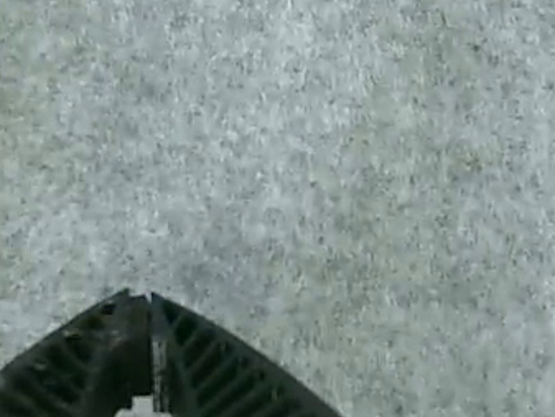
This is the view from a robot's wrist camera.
Camera distance of pixel 331,208?
(A) 0.110 m
(B) 0.188 m
(B)
What depth would a depth sensor at the camera report for the grey desk at 382,55?
(A) 0.109 m
(B) 0.201 m
(C) 0.370 m
(B)
I'm checking: pixel 275,196 further than 0.3 m from the camera?
(A) No
(B) Yes
(A)
What depth would a depth sensor at the camera report for pixel 366,221?
(A) 0.191 m
(B) 1.463 m
(C) 0.376 m
(D) 0.742 m
(A)
How much farther from the camera is pixel 531,188 than pixel 219,215?
(A) 0.060 m
(B) 0.030 m
(C) 0.015 m
(B)
